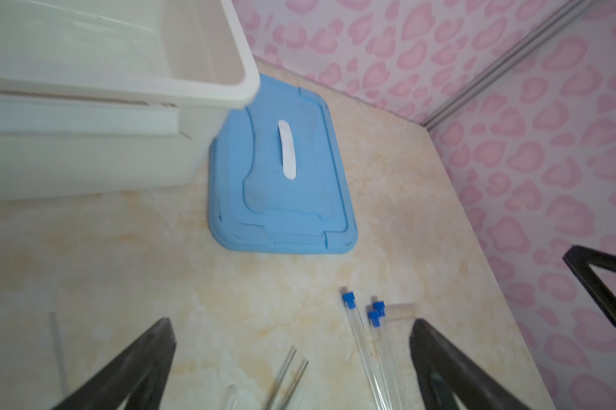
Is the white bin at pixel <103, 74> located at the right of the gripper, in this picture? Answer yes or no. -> No.
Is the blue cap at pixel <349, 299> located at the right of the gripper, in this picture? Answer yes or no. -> Yes.
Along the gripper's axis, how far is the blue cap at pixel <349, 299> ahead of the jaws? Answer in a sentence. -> Counting only the direction the gripper points, the blue cap at pixel <349, 299> is ahead of the jaw tips by 18.2 cm.
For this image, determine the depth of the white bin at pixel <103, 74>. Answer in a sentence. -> From the lens, the white bin at pixel <103, 74> is about 13.7 cm away.
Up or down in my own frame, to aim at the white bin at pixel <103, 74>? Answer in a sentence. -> For pointing at the white bin at pixel <103, 74>, the required shift in the wrist image is up.
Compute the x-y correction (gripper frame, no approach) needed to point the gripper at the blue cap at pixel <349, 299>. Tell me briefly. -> The gripper should go 8.8 cm right and 19.1 cm down.
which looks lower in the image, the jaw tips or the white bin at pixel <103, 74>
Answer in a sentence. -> The jaw tips are lower in the image.
